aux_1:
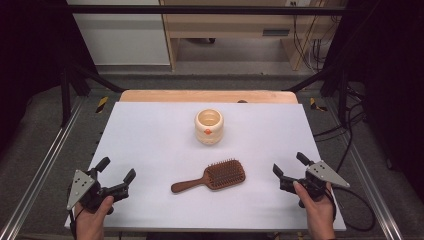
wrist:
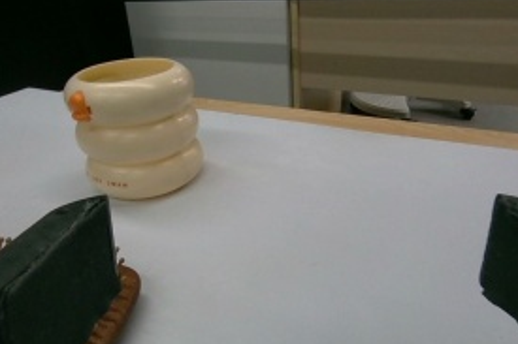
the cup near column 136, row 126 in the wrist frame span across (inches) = 3.8
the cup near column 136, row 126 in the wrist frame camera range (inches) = 12.2
